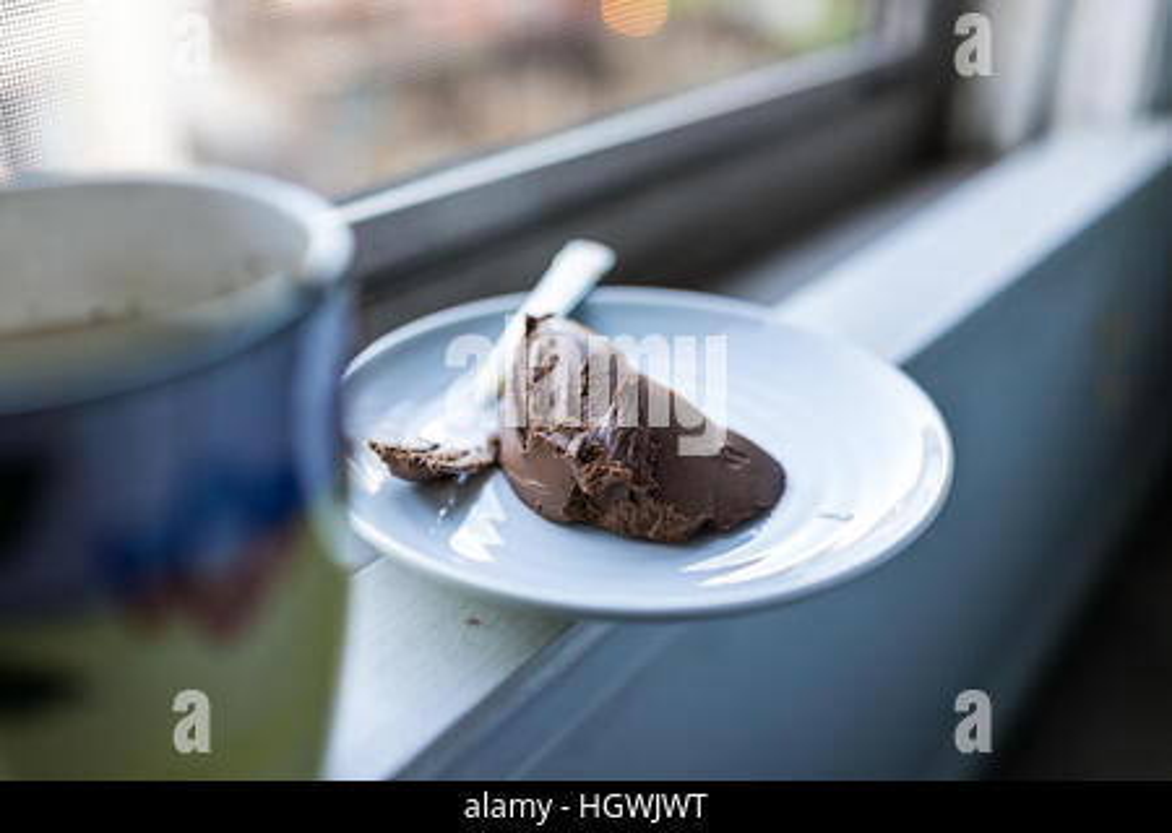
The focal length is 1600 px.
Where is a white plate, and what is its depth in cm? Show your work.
Pixel: (600, 573)
Endpoints: (350, 475), (949, 464)
Size in pixels = √((949 - 350)² + (475 - 464)²) = 599 px
Physical size ≈ 15.6 cm
Depth = focal length × physical size / size in pixels = 1600 × 15.6 / 599 = 41.7 cm
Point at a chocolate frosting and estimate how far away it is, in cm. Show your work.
Pixel: (621, 443)
Endpoints: (509, 383), (759, 514)
Size in pixels = √((759 - 509)² + (514 - 383)²) = 282 px
Physical size ≈ 7.3 cm
Depth = focal length × physical size / size in pixels = 1600 × 7.3 / 282 = 41.4 cm
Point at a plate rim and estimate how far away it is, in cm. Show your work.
Pixel: (670, 605)
Endpoints: (347, 459), (951, 475)
Size in pixels = √((951 - 347)² + (475 - 459)²) = 604 px
Physical size ≈ 14.3 cm
Depth = focal length × physical size / size in pixels = 1600 × 14.3 / 604 = 37.9 cm
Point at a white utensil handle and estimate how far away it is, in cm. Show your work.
Pixel: (548, 300)
Endpoints: (477, 391), (600, 243)
Size in pixels = √((600 - 477)² + (391 - 243)²) = 192 px
Physical size ≈ 6.0 cm
Depth = focal length × physical size / size in pixels = 1600 × 6.0 / 192 = 50.0 cm
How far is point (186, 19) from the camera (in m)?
0.490
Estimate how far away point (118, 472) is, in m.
0.278
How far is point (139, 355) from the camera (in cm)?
27.9
